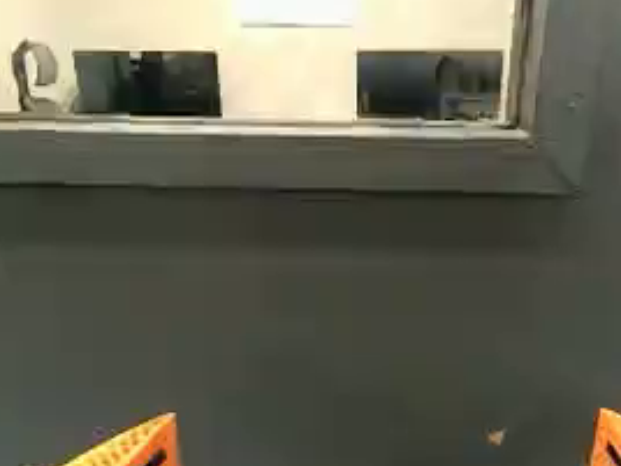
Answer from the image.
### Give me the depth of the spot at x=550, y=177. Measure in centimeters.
19.2 cm

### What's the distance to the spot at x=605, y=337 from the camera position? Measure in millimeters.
209 mm

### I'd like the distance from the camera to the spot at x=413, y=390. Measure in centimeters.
22.7 cm

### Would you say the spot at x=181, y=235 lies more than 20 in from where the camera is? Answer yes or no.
no

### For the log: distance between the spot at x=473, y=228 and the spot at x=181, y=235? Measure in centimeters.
11.5 cm

